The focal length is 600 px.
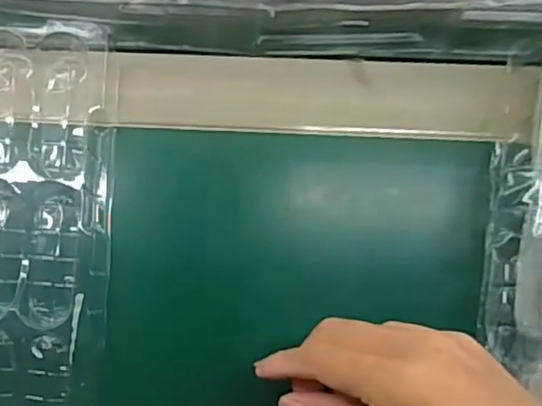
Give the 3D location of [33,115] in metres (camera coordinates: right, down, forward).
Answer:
(-0.130, -0.048, 0.314)

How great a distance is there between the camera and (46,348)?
297 mm

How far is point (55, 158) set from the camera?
314 mm

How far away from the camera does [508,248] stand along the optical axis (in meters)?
0.33

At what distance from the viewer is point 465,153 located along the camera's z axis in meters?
0.36

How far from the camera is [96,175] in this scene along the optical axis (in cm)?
31.4

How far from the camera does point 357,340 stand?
269 millimetres

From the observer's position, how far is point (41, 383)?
29.4 cm

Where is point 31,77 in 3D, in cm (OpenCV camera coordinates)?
(-13.2, -6.9, 31.8)

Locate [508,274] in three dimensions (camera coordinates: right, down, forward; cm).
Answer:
(11.2, 3.8, 32.8)

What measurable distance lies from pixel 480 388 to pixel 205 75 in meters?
0.21

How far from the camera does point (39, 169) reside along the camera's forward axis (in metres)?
0.31

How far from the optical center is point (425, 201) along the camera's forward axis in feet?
1.15

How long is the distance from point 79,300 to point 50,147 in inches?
3.46
